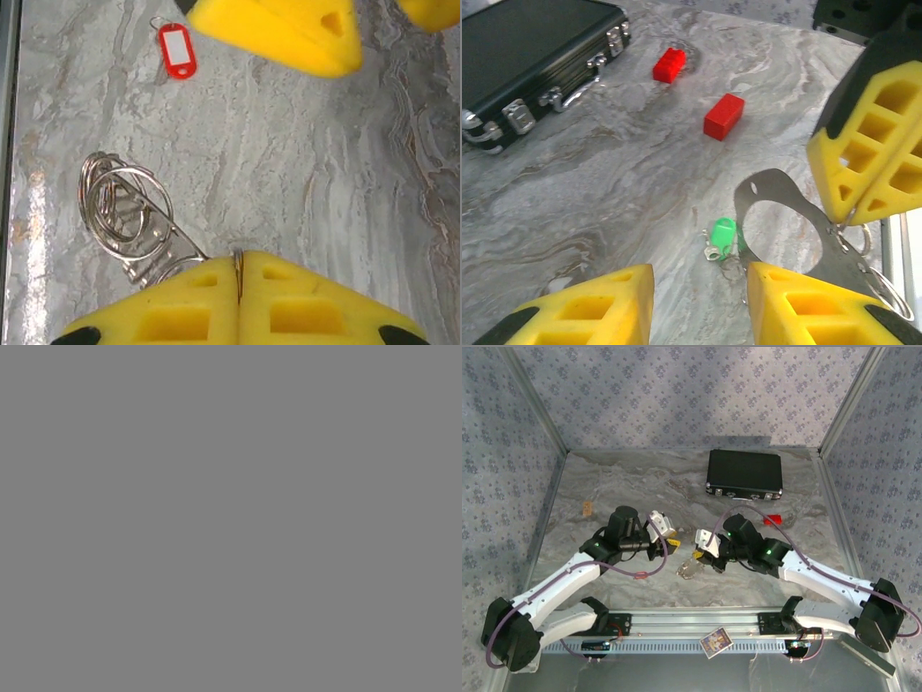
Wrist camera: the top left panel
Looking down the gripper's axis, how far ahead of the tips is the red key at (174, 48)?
24.6 cm.
